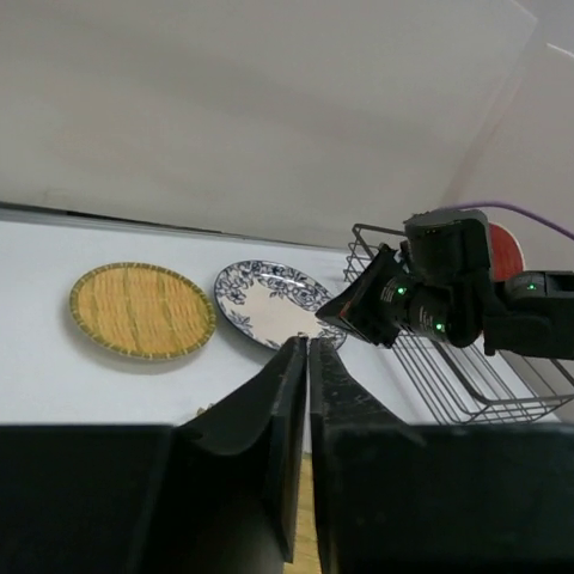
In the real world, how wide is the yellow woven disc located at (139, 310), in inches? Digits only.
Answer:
6.9
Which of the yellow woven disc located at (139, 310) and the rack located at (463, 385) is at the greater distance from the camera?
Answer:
rack
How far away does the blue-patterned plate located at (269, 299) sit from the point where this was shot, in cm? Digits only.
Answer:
73.3
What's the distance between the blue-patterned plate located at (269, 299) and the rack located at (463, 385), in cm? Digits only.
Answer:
35.2
